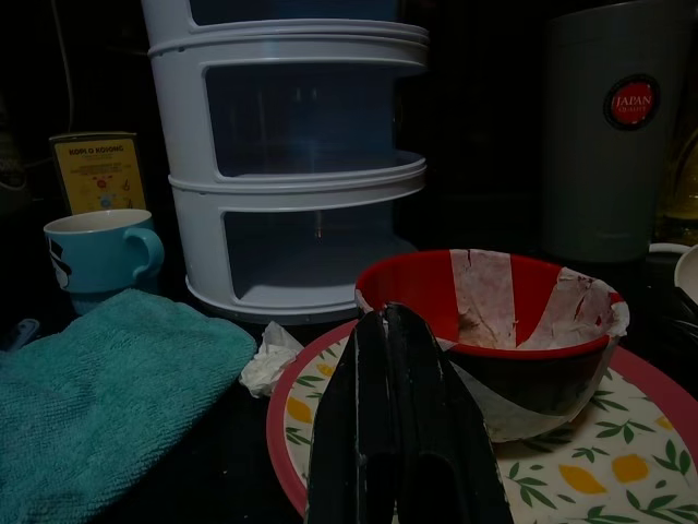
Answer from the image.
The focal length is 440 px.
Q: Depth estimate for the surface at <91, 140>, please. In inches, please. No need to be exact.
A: 16 inches.
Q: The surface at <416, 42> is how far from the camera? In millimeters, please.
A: I'd estimate 330 millimeters.
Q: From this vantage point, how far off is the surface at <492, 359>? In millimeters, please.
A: Around 160 millimeters.
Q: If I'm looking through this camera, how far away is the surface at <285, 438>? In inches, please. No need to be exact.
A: I'd estimate 8 inches.
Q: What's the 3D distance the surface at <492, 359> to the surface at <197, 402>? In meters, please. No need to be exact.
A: Around 0.16 meters, point to point.
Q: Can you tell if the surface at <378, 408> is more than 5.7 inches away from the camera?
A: No
